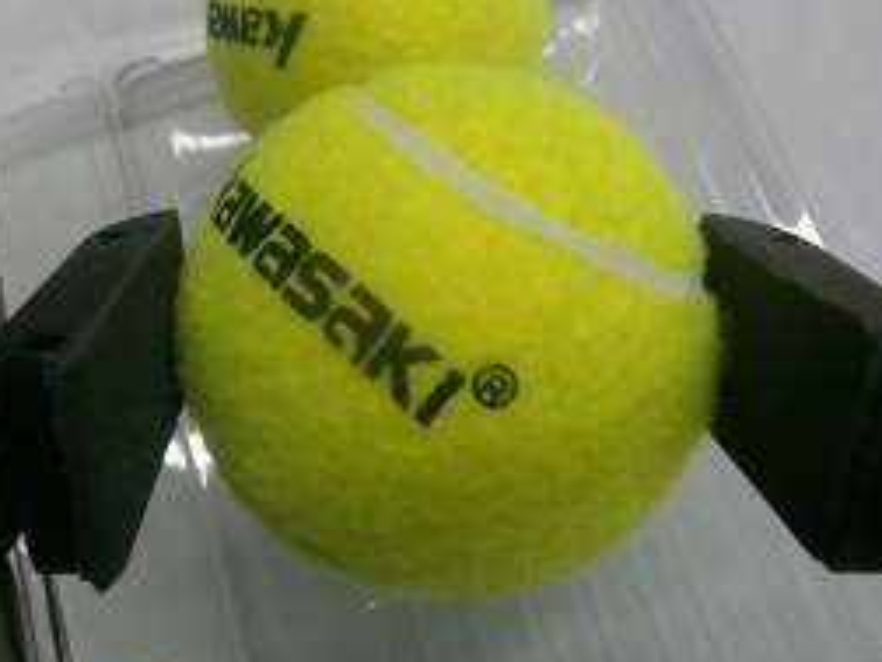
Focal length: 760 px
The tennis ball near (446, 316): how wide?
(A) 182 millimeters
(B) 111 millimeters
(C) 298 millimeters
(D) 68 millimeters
D
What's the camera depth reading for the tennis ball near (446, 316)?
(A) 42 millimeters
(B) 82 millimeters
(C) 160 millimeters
B
